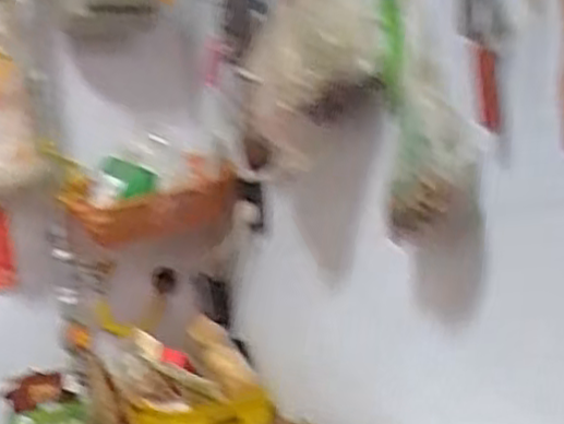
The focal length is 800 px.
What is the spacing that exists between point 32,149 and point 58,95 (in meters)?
0.124

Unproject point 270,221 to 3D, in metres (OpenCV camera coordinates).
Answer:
(-0.021, 0.016, 1.367)

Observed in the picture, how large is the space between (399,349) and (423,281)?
7.51 inches

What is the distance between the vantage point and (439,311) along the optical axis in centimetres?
110.8

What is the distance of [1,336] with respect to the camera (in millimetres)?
1447

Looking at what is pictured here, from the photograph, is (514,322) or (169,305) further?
(169,305)

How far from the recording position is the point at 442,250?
38.89 inches

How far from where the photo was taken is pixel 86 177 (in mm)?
1423

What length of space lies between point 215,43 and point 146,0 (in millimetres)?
169

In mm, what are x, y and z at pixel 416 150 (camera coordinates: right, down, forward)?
(156, -72, 932)

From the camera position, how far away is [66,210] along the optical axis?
1.430 metres

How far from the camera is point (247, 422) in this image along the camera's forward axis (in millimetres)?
1340

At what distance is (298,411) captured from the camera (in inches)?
57.21

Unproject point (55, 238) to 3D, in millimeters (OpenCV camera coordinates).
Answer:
(-409, 48, 1430)

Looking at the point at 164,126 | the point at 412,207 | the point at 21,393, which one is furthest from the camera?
the point at 164,126

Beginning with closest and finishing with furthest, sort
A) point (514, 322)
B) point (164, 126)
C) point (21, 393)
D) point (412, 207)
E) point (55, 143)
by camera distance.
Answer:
point (412, 207) → point (514, 322) → point (21, 393) → point (55, 143) → point (164, 126)

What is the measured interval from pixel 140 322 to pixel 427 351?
24.67 inches

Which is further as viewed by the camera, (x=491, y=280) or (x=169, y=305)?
(x=169, y=305)

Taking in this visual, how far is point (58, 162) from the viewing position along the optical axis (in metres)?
1.429

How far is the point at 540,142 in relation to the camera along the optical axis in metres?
0.844

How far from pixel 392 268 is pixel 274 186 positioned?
1.026ft

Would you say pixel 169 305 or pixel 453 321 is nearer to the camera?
pixel 453 321

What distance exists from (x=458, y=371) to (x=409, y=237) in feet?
0.904
